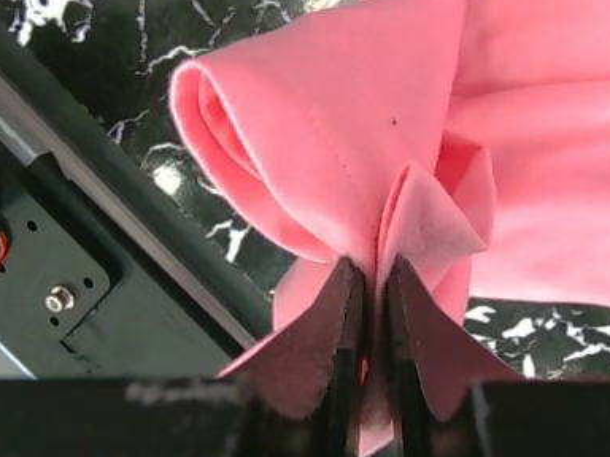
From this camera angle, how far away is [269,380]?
3.16 inches

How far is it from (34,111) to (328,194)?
0.25 meters

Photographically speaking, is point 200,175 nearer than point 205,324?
Yes

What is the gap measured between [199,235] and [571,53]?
187 mm

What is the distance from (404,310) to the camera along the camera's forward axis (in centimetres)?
10.6

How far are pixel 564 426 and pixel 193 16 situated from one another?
0.831ft

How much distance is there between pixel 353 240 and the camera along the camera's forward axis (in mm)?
131

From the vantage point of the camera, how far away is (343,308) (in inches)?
4.35

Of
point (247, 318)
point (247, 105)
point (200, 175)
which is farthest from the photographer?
point (247, 318)

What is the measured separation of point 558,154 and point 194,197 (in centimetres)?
16.6

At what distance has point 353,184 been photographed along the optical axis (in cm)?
13.1

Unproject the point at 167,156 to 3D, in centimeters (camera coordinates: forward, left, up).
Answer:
(29.5, 6.2, 3.4)

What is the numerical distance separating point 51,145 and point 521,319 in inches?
9.67

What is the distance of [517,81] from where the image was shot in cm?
21.2

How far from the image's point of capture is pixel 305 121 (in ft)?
0.43

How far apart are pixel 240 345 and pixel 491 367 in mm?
263

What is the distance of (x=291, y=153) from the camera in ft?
0.42

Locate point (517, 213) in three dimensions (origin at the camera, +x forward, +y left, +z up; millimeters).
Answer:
(220, -77, 5)

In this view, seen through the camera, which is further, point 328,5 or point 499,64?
point 328,5

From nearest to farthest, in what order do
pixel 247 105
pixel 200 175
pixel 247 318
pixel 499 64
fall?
pixel 247 105, pixel 499 64, pixel 200 175, pixel 247 318

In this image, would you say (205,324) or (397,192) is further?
(205,324)

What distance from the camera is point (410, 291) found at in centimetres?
11.6

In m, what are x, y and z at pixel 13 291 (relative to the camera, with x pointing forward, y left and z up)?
(0.365, 0.159, -0.034)
